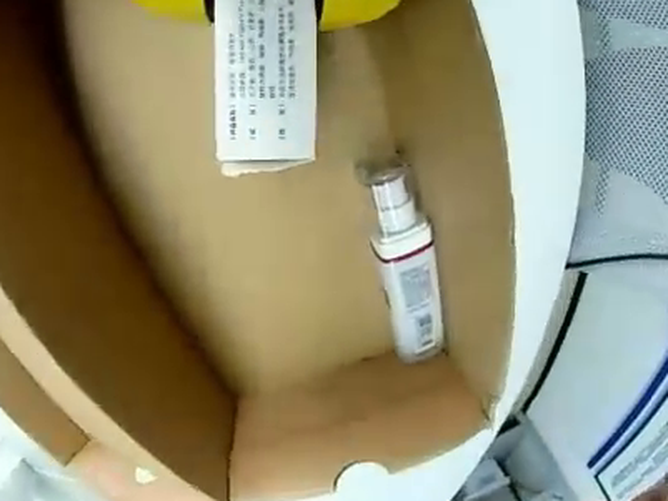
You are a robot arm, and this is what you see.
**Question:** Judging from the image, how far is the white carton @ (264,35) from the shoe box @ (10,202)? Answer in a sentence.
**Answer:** In the real scene, the white carton @ (264,35) and the shoe box @ (10,202) are separated by 105mm, point to point.

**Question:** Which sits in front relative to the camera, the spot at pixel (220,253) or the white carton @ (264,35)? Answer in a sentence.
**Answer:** Comparing how far the spot at pixel (220,253) and the white carton @ (264,35) are from the camera, the nearer is the white carton @ (264,35).

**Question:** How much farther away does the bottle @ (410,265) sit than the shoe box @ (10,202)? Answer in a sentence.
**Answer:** In this image, the bottle @ (410,265) is behind the shoe box @ (10,202) by roughly 83mm.

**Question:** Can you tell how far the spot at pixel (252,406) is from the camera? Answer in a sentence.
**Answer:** The distance from the camera to the spot at pixel (252,406) is 218mm.

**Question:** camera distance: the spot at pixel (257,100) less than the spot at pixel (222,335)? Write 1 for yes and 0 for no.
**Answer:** 1

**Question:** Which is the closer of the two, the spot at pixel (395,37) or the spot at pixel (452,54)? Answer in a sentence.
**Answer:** Between the spot at pixel (395,37) and the spot at pixel (452,54), the one closer to the camera is the spot at pixel (452,54).

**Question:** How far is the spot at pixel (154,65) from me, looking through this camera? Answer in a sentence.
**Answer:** The range from the camera to the spot at pixel (154,65) is 125mm.

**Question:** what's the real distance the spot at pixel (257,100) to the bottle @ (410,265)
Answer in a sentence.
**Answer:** Measured in 3D, the distance from the spot at pixel (257,100) to the bottle @ (410,265) is 111mm.

